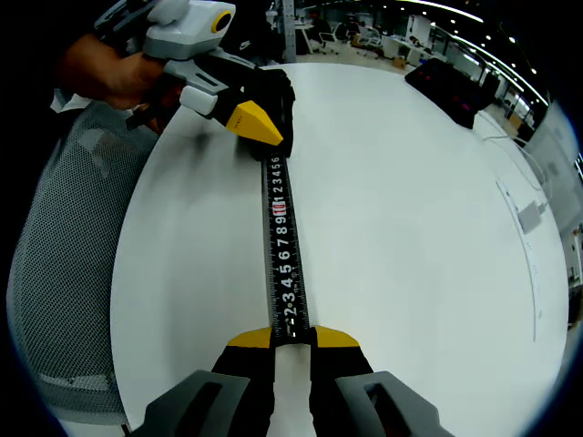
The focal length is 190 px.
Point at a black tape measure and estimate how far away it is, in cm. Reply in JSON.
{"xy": [290, 322], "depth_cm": 10.7}
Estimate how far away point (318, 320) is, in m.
0.13
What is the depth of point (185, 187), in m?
0.19
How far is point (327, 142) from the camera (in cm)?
20.9
